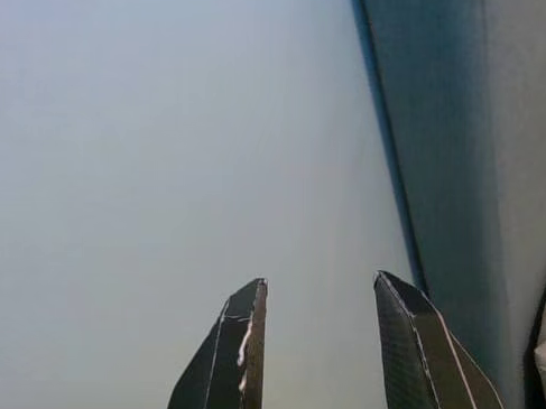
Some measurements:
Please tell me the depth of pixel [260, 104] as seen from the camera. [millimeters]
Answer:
259 millimeters
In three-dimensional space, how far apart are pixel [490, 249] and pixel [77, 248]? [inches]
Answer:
12.6 inches
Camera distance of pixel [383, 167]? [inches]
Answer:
14.7 inches
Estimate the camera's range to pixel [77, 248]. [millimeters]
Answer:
193 millimeters
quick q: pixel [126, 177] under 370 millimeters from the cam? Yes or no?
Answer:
yes
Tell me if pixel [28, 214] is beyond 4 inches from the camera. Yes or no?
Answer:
yes
